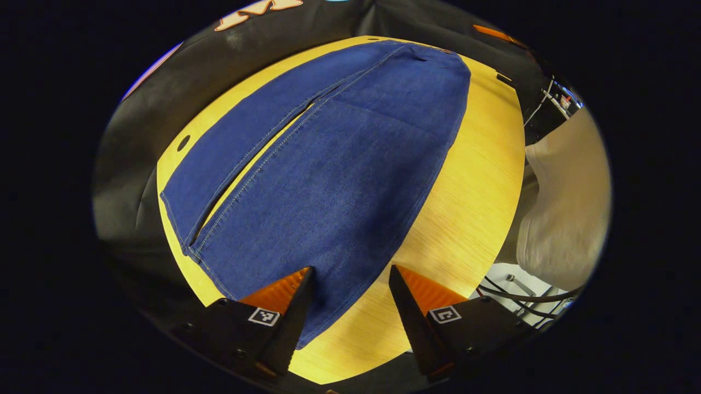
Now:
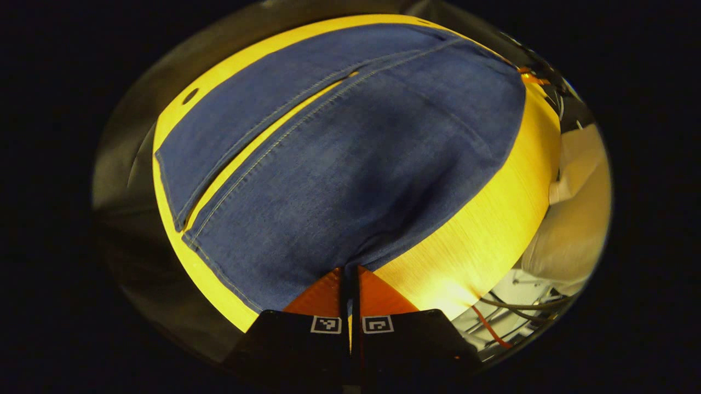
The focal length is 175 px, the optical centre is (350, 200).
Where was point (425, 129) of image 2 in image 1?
[369, 134]
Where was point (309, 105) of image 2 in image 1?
[277, 138]
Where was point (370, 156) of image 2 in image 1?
[326, 164]
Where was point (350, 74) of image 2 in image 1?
[308, 106]
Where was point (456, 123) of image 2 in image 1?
[397, 122]
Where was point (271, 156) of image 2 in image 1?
[255, 179]
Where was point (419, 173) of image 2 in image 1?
[369, 169]
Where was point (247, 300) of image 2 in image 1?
hidden
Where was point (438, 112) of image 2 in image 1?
[379, 118]
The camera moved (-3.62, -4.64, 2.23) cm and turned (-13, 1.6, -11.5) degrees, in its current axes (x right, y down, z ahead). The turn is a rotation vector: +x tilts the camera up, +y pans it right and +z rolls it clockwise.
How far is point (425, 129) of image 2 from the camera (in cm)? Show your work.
In image 1: (369, 134)
Lens distortion: too large to triangulate
Depth by eye ≈ 15.2 cm
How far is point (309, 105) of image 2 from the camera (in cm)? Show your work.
In image 1: (277, 138)
Lens distortion: too large to triangulate
Depth by eye ≈ 16.0 cm
